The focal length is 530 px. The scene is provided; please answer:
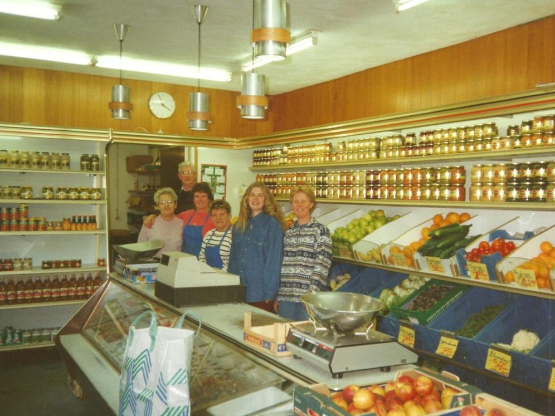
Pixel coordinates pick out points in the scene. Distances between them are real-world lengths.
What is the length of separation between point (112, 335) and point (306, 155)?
329cm

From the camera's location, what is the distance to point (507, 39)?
490cm

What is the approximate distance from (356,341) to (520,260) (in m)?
2.14

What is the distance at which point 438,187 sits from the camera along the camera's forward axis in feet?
15.4

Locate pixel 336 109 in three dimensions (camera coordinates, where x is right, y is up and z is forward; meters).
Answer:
(0.80, 1.32, 7.12)

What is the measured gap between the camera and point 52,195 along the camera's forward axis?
6.52 m

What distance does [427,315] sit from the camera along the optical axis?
4.15 meters

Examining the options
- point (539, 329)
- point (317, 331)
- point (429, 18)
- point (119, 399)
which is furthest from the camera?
point (429, 18)

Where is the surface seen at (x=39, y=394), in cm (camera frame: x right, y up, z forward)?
(-225, -176, 503)

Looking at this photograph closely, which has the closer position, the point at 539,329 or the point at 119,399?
the point at 119,399

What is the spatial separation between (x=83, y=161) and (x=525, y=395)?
545 centimetres

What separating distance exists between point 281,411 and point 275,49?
1.81m

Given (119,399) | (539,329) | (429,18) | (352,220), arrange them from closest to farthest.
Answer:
(119,399) → (539,329) → (429,18) → (352,220)

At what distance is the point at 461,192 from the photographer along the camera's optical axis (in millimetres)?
4519

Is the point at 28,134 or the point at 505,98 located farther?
the point at 28,134

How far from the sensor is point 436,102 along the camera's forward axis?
5664 mm

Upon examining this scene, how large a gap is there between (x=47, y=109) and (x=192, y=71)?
2.05m

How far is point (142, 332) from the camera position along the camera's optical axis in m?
2.38

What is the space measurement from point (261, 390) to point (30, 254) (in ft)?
17.1

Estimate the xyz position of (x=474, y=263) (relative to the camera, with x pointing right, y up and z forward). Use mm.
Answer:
(1488, -417, 4019)

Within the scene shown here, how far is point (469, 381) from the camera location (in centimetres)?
405

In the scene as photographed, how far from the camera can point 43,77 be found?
693cm

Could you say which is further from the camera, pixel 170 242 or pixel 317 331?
pixel 170 242
